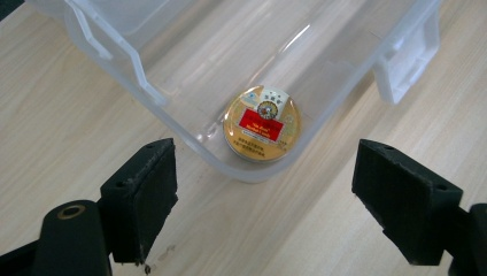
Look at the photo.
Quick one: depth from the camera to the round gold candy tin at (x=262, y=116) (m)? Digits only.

0.223

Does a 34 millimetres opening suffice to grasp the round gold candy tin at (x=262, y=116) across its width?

no

